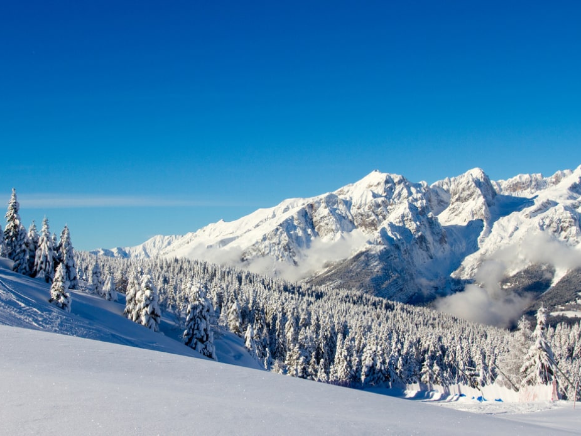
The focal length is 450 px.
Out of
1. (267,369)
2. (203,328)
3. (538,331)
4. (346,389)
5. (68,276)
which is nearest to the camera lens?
(346,389)

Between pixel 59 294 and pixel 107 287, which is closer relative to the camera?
pixel 59 294

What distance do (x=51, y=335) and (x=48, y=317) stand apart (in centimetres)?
1447

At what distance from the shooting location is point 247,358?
2397 inches

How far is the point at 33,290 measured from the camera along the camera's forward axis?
39.3 metres

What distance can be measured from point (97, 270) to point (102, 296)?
12.0 m

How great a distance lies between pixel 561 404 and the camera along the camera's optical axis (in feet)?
70.4

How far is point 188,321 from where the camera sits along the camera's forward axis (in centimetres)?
4941

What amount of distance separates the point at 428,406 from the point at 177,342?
36.4m

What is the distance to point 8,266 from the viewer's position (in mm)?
61931

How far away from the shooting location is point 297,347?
76.0 meters

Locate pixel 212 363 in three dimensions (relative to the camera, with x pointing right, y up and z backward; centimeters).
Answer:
(-230, -426, -1313)

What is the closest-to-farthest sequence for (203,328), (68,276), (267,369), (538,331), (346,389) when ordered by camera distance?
(346,389) < (538,331) < (203,328) < (68,276) < (267,369)

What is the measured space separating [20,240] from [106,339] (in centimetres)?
3910

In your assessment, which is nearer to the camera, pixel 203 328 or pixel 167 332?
pixel 203 328

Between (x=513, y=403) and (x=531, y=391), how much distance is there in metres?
16.5

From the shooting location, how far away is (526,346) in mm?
39552

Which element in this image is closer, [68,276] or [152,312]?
[152,312]

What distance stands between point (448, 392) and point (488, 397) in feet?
75.0

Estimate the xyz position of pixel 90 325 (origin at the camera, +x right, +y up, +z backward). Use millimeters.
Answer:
(-13978, -7462, -30523)

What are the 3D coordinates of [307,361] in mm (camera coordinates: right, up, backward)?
(2673, -23654, -75014)

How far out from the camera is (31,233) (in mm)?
58154

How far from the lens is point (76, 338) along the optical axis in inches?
552
